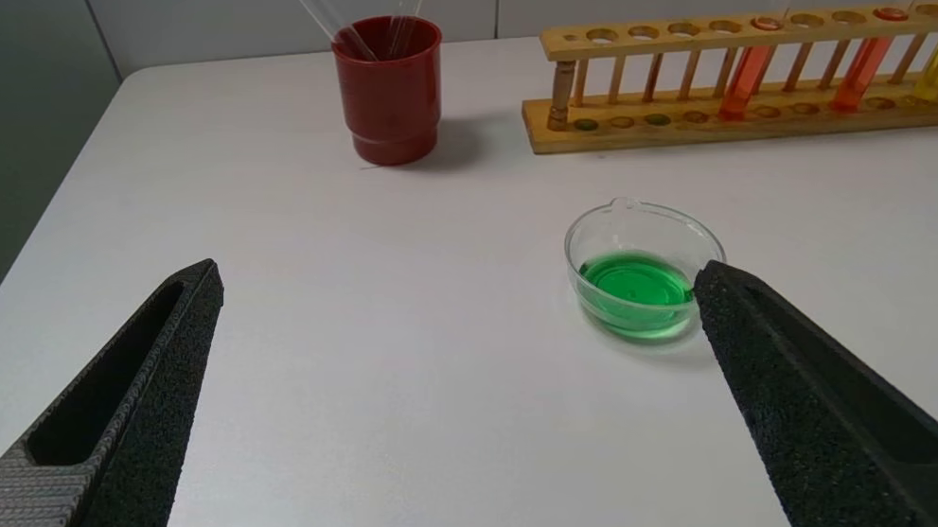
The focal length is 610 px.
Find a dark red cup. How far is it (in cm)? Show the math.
Pixel: (391, 88)
Edges: (343, 103), (439, 86)
Size in the image = √((439 - 343)² + (103 - 86)²) = 97 px
Physical size ≈ 7.3 cm
Depth = focal length · physical size / size in the image = 610 · 7.3 / 97 = 45.9 cm
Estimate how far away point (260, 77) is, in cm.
61.2
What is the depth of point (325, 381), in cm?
35.2
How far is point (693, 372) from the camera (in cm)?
33.9
